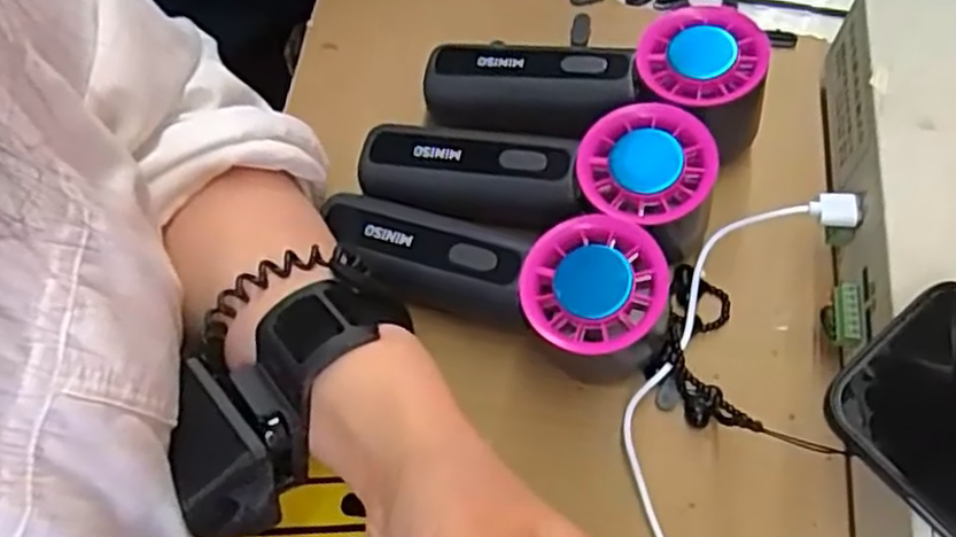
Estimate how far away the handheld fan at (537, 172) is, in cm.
36.1
